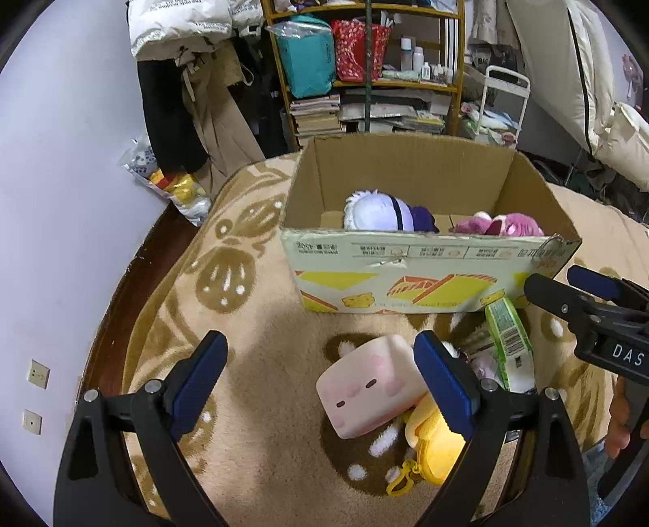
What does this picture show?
Gripper jaws face a bed with a patterned blanket, where an open cardboard box holds soft toys and a few more items lie in front of it.
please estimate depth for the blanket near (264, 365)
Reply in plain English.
Somewhere near 22.1 centimetres.
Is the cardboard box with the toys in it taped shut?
No, the top of the box is open.
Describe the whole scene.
An open cardboard box with soft toys inside sits on a tan and brown blanket, with a pink block-shaped item, a yellow item and a small green and white carton in front of it. Black gripper jaws with blue pads reach in from the bottom, and a person's fingers show at the right edge. Behind the bed are a shelf with bags and bottles, hanging clothes and a small white rack.
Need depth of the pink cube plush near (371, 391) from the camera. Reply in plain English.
Estimated at 13.8 centimetres.
